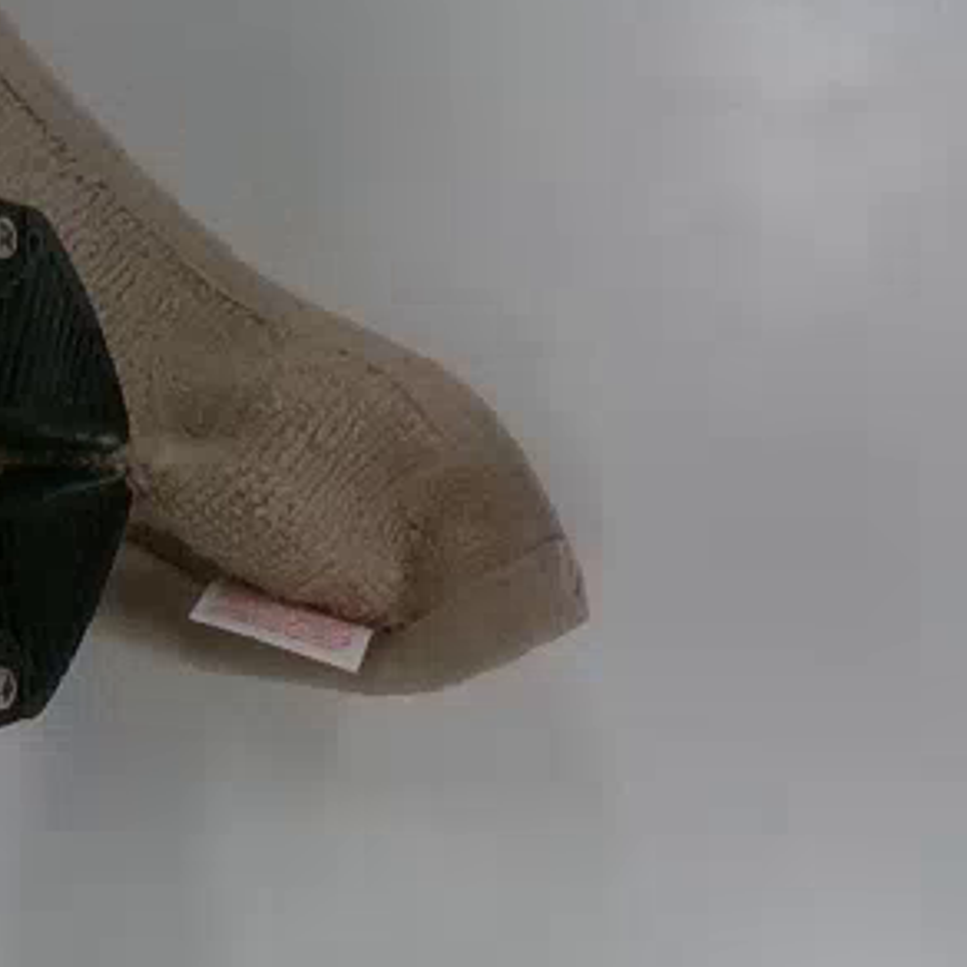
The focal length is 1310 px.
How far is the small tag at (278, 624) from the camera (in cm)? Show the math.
True size: about 3.1 cm
Opposite edges: (195, 597), (365, 653)
Size in the image = sqrt((365 - 195)^2 + (653 - 597)^2) = 179 px
Distance from the camera = focal length * true size / size in the image = 1310 * 3.1 / 179 = 22.7 cm
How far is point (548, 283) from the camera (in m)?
0.266
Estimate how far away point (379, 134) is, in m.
0.260
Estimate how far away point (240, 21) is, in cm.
25.4
